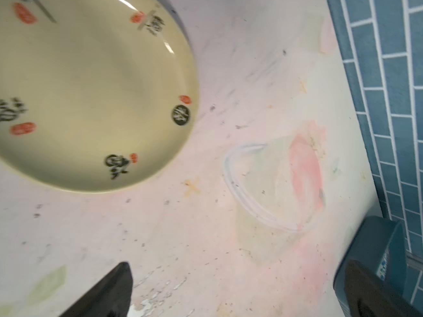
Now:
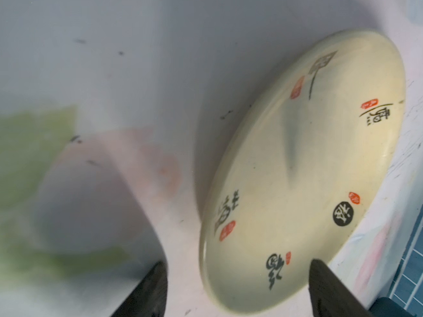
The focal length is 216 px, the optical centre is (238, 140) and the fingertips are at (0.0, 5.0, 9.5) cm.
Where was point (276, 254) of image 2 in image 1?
[115, 155]
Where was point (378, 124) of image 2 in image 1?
[162, 31]
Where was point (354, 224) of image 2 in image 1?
[192, 119]
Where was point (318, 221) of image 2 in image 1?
[157, 127]
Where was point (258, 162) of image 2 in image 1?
[26, 74]
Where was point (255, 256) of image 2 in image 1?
[84, 156]
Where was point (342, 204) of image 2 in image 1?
[177, 107]
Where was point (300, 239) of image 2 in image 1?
[142, 142]
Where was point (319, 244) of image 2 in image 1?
[165, 143]
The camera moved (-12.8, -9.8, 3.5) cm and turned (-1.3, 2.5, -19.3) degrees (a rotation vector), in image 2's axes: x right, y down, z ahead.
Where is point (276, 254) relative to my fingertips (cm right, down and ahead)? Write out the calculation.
Match in image 1: (115, 155)
Lens distortion: small
Corrected for the turn = (115, 155) rotated by (1.3, -2.5, 19.3) degrees = (105, 106)
Shift in x = 105 - 276 = -171 px
Pixels from centre = 105 - 238 = -133 px
Depth = (focal length * move right - pixels from centre * move ahead) / shift = (216 * (-12.8) - (-133) * 3.5) / (-171) = (-2764.8 - (-465.5)) / (-171) = -2299.3 / (-171) = 13.4 cm
Right of the camera: about 2.3 cm
Down from the camera: about 6.6 cm
From the fingertips = (right, down, depth) - fingertips = (2.3, 6.6, 13.4) - (0.0, 5.0, 9.5) = (2.3, 1.6, 3.9) cm
Between the fingers? no
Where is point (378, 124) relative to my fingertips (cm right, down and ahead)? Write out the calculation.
Match in image 1: (162, 31)
Lens distortion: small
Corrected for the turn = (162, 31) rotated by (1.3, -2.5, 19.3) degrees = (193, 2)
Shift in x = 193 - 378 = -185 px
Pixels from centre = 193 - 238 = -45 px
Depth = (focal length * move right - pixels from centre * move ahead) / shift = (216 * (-12.8) - (-45) * 3.5) / (-185) = (-2764.8 - (-157.5)) / (-185) = -2607.3 / (-185) = 14.1 cm
Right of the camera = (x - centre x) * depth / focal length = (378 - 238) * 14.1 / 216 = 9.1 cm
Down from the camera = (y - centre y) * depth / focal length = (124 - 140) * 14.1 / 216 = -1.0 cm
From the fingertips = (right, down, depth) - fingertips = (9.1, -1.0, 14.1) - (0.0, 5.0, 9.5) = (9.1, -6.0, 4.6) cm
Between the fingers? no
